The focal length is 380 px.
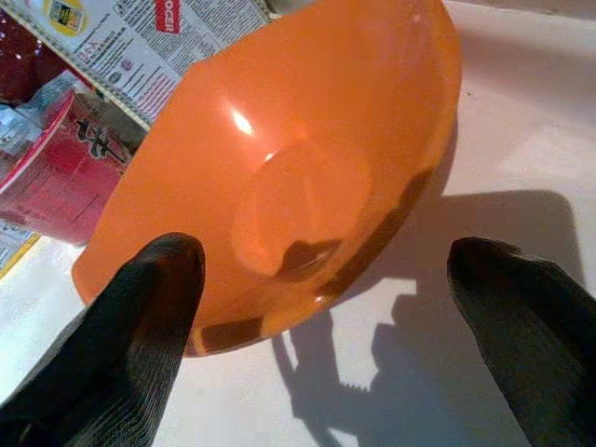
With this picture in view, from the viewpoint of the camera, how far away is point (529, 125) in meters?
0.145

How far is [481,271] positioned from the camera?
8.4cm

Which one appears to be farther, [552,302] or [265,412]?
[265,412]

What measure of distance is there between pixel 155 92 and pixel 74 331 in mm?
259

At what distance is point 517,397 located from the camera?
75 mm

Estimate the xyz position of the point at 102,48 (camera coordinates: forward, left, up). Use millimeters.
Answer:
(258, 134, 117)

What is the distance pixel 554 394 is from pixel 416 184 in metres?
0.058

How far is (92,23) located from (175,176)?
0.124 m

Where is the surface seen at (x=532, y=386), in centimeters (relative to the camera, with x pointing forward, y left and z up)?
(7.0, -4.4, -3.1)

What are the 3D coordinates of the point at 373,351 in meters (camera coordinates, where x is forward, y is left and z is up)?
(0.135, -0.027, -0.047)

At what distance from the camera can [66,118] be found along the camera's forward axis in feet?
0.983

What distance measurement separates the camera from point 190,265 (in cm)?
9.1

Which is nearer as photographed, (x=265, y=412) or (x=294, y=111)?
(x=265, y=412)

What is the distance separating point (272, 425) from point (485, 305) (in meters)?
0.097

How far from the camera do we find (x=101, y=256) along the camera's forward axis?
0.195 meters

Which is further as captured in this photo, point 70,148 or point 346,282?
point 70,148

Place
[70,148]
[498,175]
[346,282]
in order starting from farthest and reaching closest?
1. [70,148]
2. [498,175]
3. [346,282]

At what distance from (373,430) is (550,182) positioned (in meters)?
0.103

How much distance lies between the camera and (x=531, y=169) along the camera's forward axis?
0.136 metres

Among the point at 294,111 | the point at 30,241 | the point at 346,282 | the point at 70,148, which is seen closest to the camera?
the point at 346,282

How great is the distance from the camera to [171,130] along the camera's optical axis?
0.227 meters

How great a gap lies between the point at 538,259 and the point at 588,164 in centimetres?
7.3

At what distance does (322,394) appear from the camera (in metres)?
0.137
